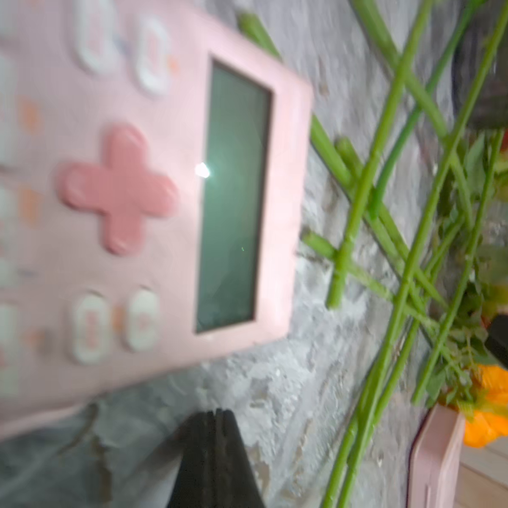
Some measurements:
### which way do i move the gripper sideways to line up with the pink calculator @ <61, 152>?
left

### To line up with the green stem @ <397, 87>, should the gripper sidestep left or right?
right

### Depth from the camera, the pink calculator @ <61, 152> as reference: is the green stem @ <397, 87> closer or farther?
farther

